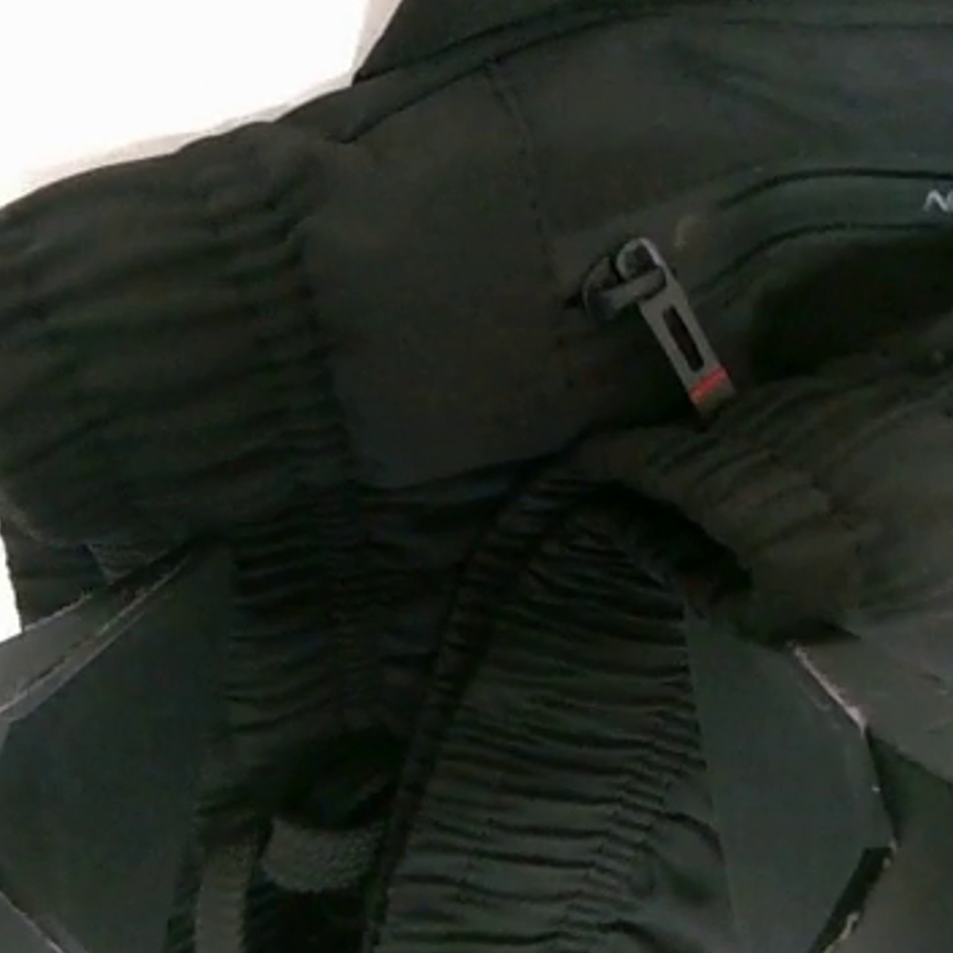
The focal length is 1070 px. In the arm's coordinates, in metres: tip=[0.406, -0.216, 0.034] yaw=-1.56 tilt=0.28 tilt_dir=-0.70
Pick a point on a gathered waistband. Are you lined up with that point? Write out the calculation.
Gathered waistband: at (472, 599)
Going straight down, the gripper lands at: (455, 565)
Error right in the image: about 0.001 m
Error up in the image: about -0.002 m
Image right, in the arm's axes = (cos(yaw), sin(yaw)) = (cos(-1.56), sin(-1.56)) = (0.011, -1.000)
Image up, in the arm's axes = (-sin(yaw), cos(yaw)) = (1.000, 0.011)
Move = error right * image right + error up * image up = 0.001 * (0.011, -1.000) + (-0.002) * (1.000, 0.011) = (-0.002, -0.001) m
Goal = tip + move = (0.406, -0.216) + (-0.002, -0.001) = (0.404, -0.217) m
Distance to move = sqrt((-0.002)^2 + (-0.001)^2) = 0.002 m
Lined up (within 0.02 m)? 0.002 < 0.02, so yes
